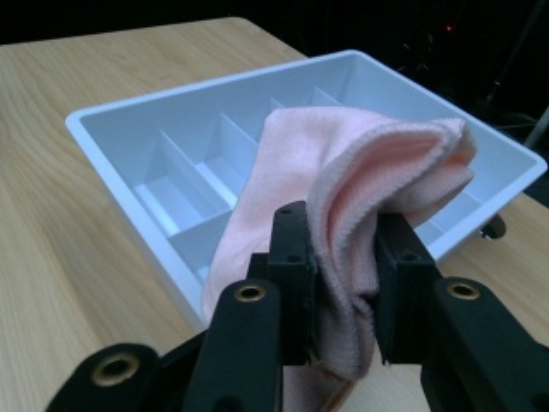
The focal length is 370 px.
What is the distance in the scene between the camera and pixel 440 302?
0.063 m

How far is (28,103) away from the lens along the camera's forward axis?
1.384ft

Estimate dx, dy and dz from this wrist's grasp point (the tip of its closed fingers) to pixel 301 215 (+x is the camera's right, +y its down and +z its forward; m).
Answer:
(-0.011, -0.004, -0.019)

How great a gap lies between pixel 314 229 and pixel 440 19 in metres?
2.057

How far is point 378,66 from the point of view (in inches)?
15.64

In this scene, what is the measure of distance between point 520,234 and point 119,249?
1.196 ft

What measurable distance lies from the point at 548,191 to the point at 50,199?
1.737 metres

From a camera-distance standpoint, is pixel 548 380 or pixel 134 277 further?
pixel 134 277

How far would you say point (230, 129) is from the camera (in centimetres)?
34.9

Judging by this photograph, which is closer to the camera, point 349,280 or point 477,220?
point 349,280

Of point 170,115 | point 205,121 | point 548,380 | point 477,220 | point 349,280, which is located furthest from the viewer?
point 205,121

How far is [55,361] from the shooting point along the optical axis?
235mm

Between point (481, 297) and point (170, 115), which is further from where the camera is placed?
point (170, 115)

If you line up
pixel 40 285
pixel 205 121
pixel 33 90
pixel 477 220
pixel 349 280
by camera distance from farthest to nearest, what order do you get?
pixel 33 90
pixel 205 121
pixel 40 285
pixel 477 220
pixel 349 280

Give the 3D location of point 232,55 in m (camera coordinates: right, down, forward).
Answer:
(-0.061, -0.224, 0.561)

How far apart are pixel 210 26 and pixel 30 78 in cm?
28.8

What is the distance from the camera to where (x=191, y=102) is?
329 mm

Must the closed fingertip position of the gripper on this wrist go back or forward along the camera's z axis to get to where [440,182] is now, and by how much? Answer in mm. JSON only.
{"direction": "back", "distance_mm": 20}

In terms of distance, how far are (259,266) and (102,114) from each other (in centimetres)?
25.5

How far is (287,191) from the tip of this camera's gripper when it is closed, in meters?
0.020

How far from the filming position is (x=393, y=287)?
7.1cm

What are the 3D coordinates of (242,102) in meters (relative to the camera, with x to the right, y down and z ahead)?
(-0.030, -0.100, 0.361)

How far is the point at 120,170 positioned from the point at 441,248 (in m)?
0.261

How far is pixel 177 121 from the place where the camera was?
333 millimetres

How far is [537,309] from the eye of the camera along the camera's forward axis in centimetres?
28.6

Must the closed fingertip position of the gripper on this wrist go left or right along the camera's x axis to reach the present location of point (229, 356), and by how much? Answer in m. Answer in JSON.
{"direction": "left", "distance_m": 0.024}

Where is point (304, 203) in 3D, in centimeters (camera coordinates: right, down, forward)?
(0.8, -0.1, 10.0)
